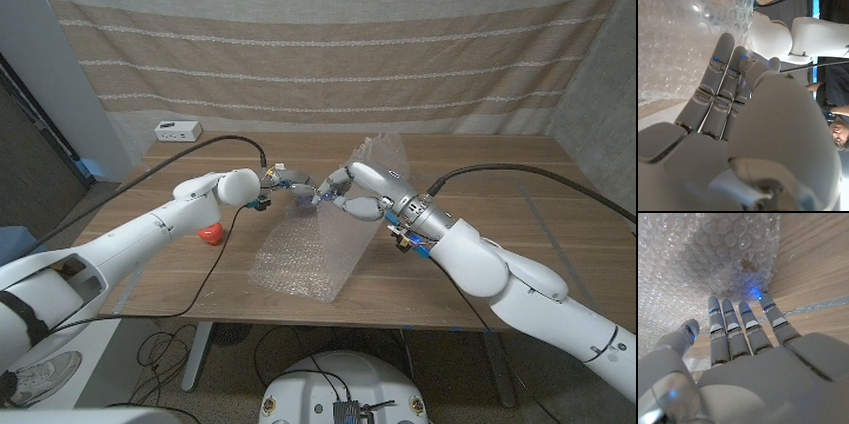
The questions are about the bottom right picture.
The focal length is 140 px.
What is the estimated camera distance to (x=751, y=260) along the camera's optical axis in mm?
127

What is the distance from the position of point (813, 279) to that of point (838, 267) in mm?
21

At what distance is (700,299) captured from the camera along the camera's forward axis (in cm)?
17.2

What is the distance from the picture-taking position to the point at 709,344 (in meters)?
0.415

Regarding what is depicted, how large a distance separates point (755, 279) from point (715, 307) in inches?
1.88

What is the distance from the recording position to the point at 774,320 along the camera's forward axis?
127mm

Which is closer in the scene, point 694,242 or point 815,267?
point 694,242

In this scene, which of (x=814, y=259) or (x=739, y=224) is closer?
(x=739, y=224)

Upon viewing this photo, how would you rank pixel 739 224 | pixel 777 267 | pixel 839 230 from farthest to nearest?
pixel 777 267 → pixel 839 230 → pixel 739 224

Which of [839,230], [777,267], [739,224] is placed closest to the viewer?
[739,224]

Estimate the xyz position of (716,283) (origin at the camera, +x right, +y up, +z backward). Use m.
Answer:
(-0.030, 0.034, -0.147)

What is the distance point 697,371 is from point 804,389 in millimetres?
701

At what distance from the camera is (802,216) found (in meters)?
0.110

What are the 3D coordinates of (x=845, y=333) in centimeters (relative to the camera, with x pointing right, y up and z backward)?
(18.6, -2.6, -30.8)

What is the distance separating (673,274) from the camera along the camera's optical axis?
13.5 cm

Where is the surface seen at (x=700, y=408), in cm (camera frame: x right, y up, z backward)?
(-1.7, -3.3, -5.2)

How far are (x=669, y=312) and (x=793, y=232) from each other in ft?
0.609

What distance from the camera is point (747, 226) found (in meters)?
0.102

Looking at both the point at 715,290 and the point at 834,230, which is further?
the point at 715,290

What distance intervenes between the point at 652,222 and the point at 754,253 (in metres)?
0.082

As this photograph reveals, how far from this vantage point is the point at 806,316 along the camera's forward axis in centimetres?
24.5

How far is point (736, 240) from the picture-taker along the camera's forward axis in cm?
11.0

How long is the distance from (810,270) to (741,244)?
0.262 feet
